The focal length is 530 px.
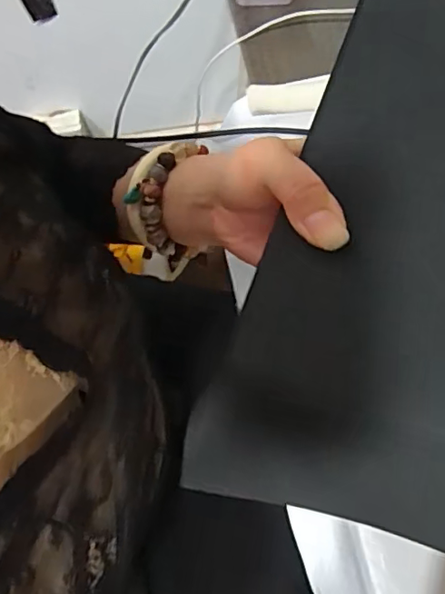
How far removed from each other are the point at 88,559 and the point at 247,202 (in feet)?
0.683

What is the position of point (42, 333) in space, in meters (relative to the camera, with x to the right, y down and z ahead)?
(-0.096, 0.018, 0.283)

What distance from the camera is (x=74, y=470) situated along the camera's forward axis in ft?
1.003

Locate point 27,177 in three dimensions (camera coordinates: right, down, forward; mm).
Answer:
(-124, -77, 324)

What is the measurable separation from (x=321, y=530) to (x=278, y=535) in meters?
0.071

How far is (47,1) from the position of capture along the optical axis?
624mm

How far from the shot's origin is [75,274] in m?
0.315

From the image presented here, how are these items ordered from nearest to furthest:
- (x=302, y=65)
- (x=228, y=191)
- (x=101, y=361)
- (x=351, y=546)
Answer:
1. (x=228, y=191)
2. (x=101, y=361)
3. (x=351, y=546)
4. (x=302, y=65)

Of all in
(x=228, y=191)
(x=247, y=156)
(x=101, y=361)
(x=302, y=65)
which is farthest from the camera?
(x=302, y=65)

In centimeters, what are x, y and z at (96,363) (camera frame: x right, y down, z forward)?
(-7.4, 3.6, 31.6)

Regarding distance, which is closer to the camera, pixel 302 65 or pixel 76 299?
pixel 76 299

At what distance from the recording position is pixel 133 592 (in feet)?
1.666

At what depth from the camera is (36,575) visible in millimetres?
281

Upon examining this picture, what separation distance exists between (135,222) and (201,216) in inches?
2.11

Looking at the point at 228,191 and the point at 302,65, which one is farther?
the point at 302,65

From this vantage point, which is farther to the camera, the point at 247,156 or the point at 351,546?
the point at 351,546

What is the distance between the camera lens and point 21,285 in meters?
0.275

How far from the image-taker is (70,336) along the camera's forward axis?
0.979 feet

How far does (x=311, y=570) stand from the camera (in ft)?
1.689

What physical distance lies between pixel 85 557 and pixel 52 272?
151mm

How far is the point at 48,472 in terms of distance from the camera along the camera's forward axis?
287mm

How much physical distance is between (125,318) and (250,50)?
0.418 m

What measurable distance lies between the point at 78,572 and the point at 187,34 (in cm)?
64.7
